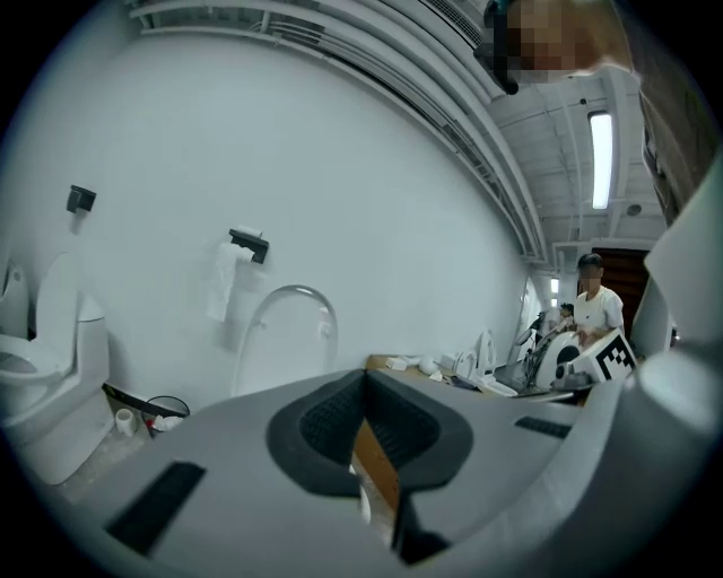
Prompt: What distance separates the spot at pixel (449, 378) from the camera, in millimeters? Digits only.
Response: 910

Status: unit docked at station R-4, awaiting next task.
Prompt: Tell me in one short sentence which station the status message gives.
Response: The status message gives station R-4.

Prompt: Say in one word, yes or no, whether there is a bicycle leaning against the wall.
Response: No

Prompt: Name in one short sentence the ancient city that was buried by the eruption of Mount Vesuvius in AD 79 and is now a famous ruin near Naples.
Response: The city was Pompeii.

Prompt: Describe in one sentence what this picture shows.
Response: A fisheye view over a grey gripper shows a white-walled room with toilets, toilet paper on a wall holder, and people working in the background.

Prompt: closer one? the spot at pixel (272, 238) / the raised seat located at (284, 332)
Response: raised seat located at (284, 332)

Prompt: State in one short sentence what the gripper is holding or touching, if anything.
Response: The gripper does not appear to be holding anything.

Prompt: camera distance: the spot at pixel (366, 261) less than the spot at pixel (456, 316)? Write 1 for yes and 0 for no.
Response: 1

